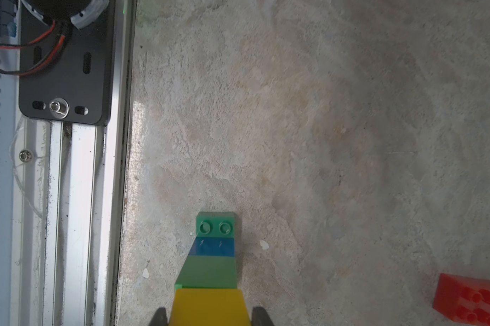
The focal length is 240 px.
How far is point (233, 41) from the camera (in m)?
0.199
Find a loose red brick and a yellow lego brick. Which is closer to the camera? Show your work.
Loose red brick: pixel (468, 300), depth ≈ 19.3 cm
Yellow lego brick: pixel (210, 325), depth ≈ 8.2 cm
Depths: 8.2 < 19.3
Closer to the camera: yellow lego brick
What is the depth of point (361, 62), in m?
0.199
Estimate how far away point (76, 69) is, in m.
0.192
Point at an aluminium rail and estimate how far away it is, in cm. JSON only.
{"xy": [78, 214], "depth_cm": 21.4}
